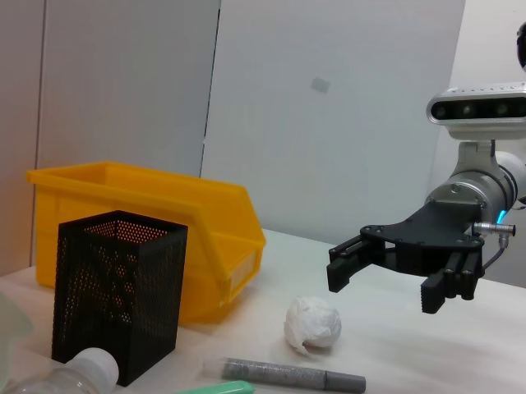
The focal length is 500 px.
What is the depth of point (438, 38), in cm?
79.5
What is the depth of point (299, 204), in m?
0.90
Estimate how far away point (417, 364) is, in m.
0.47
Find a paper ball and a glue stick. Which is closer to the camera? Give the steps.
Paper ball: at (311, 325), depth ≈ 44.5 cm
Glue stick: at (283, 373), depth ≈ 39.8 cm
Depths: 39.8 < 44.5
Closer to the camera: glue stick
